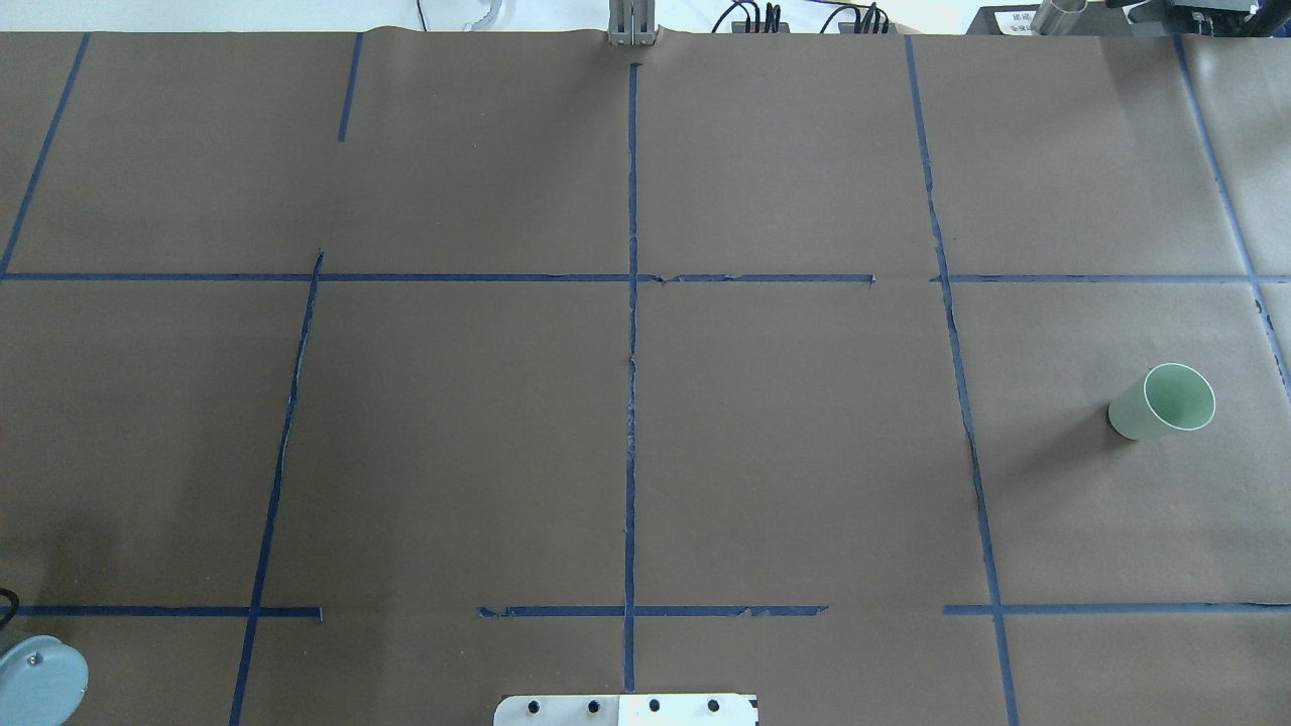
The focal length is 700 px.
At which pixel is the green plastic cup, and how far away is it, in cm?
(1172, 395), 80.3 cm
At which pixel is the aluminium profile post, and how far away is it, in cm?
(630, 23), 99.2 cm
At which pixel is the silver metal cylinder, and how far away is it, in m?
(1054, 18), 1.076 m
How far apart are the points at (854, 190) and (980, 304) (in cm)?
22.1
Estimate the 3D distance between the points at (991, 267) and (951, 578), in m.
0.399
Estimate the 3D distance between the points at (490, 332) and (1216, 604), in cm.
87.7
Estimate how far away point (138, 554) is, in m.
0.769
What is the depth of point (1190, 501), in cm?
80.3
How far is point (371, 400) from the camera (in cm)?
83.5
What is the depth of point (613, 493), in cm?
80.0
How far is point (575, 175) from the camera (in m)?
0.946
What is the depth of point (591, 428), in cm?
82.7
